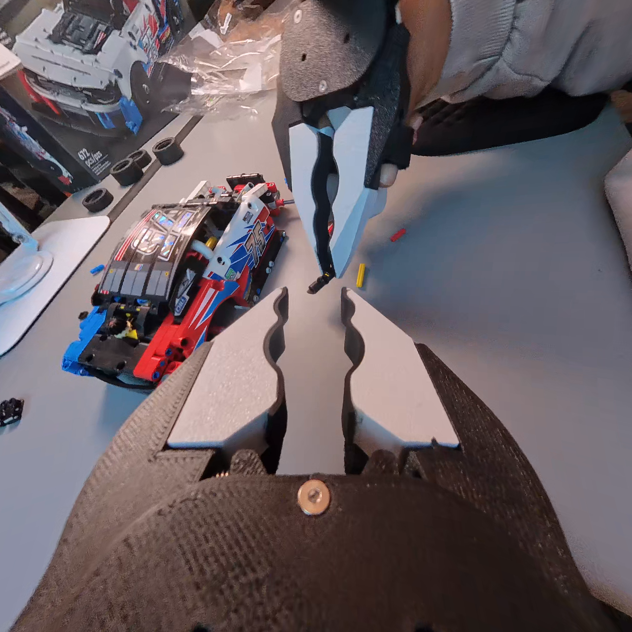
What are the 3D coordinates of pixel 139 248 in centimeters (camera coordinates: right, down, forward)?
(-13.6, -5.2, 20.3)

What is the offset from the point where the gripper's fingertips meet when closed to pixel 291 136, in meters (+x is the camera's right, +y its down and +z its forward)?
(-0.017, -0.108, 0.029)

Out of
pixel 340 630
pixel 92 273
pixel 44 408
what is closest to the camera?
pixel 340 630

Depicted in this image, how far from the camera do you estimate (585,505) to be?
0.12 m

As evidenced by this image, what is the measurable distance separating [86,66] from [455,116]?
1.835 feet

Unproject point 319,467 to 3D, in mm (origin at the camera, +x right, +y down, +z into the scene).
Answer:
(2, 91, 159)

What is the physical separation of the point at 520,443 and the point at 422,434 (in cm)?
11.9

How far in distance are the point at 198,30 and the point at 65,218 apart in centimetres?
44.3

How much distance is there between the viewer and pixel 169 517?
0.05 m

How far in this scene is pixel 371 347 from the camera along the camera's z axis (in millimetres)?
93

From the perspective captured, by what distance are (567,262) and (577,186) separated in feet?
0.28

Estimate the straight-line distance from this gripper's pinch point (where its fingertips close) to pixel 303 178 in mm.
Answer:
86

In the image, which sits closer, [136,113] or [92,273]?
[92,273]

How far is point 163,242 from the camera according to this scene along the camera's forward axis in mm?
199

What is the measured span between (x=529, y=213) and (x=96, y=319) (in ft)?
1.17

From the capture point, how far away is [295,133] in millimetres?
179

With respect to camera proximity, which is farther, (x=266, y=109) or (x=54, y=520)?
(x=266, y=109)

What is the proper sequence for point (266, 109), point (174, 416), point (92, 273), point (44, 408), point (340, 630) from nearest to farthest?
point (340, 630), point (174, 416), point (44, 408), point (92, 273), point (266, 109)

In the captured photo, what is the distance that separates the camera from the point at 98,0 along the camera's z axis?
1.347 ft

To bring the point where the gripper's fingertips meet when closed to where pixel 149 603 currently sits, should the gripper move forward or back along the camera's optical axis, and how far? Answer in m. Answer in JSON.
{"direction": "back", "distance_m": 0.114}

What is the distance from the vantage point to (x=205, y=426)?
0.219 feet

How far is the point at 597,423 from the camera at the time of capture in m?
0.14

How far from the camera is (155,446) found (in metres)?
0.06

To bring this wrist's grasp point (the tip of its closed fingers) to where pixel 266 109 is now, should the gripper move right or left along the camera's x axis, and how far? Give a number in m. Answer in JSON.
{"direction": "left", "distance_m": 0.086}

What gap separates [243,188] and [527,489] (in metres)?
0.30

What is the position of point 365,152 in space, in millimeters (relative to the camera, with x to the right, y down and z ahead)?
(29, -95, 154)
